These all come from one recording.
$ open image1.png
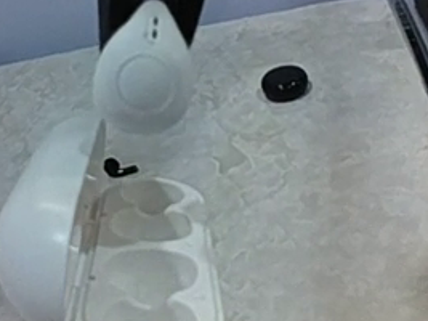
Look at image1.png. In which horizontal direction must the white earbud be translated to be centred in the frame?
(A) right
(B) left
A
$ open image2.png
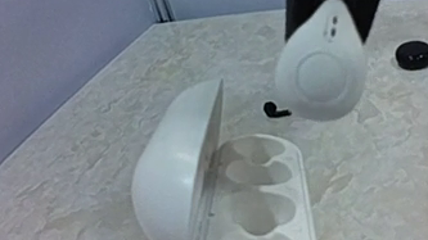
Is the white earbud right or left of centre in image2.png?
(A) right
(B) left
A
